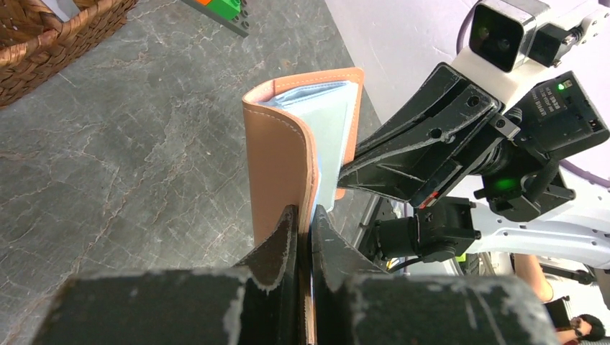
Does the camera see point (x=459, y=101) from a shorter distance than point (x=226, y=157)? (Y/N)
Y
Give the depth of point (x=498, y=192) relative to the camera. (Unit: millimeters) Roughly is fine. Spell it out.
three hundred seventeen millimetres
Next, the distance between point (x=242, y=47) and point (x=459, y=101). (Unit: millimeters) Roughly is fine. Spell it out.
two hundred fifty-nine millimetres
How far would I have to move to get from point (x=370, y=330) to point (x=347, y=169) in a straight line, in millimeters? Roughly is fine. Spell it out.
one hundred eighty-six millimetres
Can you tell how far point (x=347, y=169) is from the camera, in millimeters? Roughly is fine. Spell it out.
two hundred fourteen millimetres
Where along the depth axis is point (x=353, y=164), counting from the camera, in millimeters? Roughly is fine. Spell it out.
two hundred fifteen millimetres
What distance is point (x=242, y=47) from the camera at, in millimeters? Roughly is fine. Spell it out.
three hundred seventy-one millimetres
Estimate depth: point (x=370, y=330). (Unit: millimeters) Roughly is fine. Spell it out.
thirty millimetres
